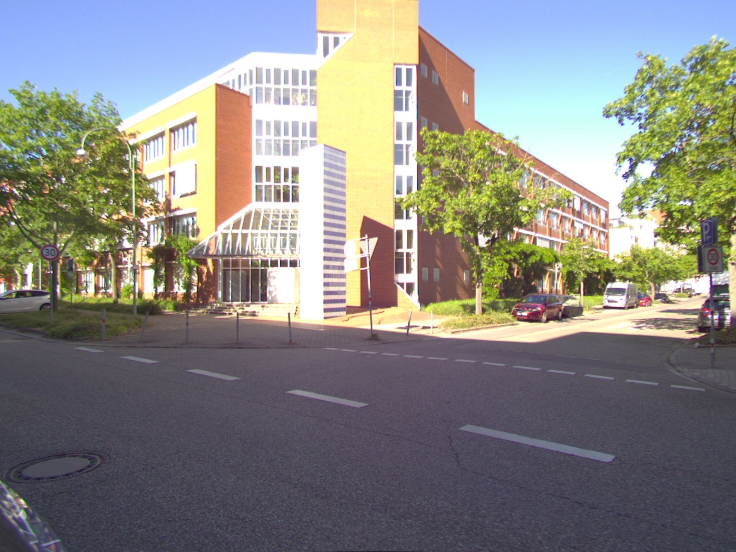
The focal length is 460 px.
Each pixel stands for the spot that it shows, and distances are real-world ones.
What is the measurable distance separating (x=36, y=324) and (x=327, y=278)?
11915 millimetres

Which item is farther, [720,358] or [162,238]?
[162,238]

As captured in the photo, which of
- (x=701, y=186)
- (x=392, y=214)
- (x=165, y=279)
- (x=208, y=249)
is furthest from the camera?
(x=165, y=279)

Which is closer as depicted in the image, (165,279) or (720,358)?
(720,358)

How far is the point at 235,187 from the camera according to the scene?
32.5m

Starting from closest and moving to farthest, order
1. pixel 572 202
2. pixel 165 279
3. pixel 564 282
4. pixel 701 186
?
pixel 701 186 → pixel 572 202 → pixel 165 279 → pixel 564 282

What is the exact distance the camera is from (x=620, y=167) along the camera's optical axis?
53.7 ft

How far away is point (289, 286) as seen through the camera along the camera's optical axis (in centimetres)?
3038

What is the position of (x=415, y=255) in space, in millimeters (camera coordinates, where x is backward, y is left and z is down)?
(-28578, -2985, -1213)

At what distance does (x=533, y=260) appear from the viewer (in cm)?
3884

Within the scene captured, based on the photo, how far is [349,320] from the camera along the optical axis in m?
22.2

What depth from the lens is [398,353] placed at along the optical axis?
12.1 m

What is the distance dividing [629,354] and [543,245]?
40196 millimetres

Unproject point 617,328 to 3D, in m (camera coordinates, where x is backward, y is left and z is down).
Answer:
(-20.63, -11.33, 2.32)

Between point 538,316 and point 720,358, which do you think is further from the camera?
point 538,316

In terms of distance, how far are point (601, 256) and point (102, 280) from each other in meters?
44.1

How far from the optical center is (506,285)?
39.5m

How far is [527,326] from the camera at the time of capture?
23.0 m

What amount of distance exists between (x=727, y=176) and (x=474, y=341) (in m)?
8.64

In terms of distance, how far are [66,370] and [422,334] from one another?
11700 millimetres

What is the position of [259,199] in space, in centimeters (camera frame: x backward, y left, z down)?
(-3406, 799, -547)

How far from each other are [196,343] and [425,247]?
67.4 feet

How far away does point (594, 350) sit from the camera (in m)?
12.9
